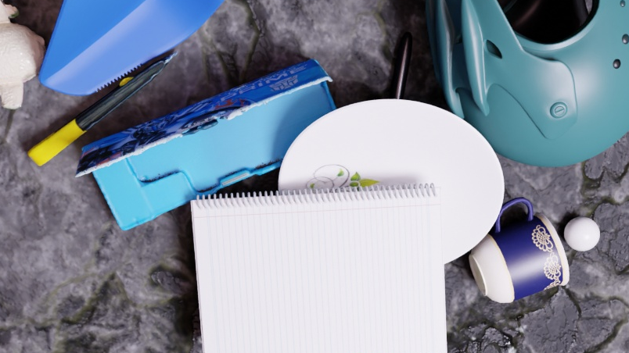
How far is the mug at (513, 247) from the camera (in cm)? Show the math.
Endpoints: (507, 201), (536, 293)
Real size ~ 10.7 cm
Size in the image = sqrt((536 - 507)**2 + (293 - 201)**2) = 96 px
Focal length ~ 720 px
Depth = focal length * real size / size in the image = 720 * 10.7 / 96 = 80.2 cm
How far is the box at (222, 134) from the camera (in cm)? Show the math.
Endpoints: (78, 175), (329, 76)
Real size ~ 25.7 cm
Size in the image = sqrt((329 - 78)**2 + (175 - 76)**2) = 270 px
Depth = focal length * real size / size in the image = 720 * 25.7 / 270 = 68.5 cm
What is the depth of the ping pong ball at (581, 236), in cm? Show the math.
Endpoints: (563, 233), (600, 233)
Real size ~ 4.3 cm
Size in the image = 600 - 563 = 37 px
Depth = focal length * real size / size in the image = 720 * 4.3 / 37 = 83.7 cm
